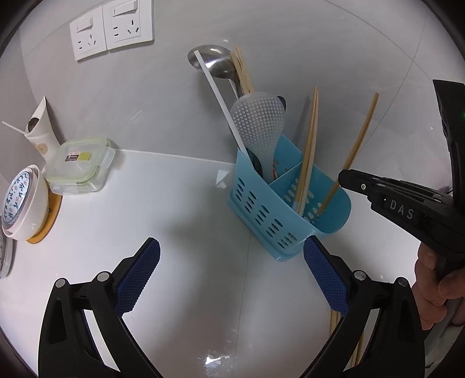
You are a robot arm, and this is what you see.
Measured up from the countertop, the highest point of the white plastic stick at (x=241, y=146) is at 22.8cm.
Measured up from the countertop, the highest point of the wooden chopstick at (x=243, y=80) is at 23.6cm.
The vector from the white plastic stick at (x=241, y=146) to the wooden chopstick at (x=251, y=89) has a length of 6.9cm.
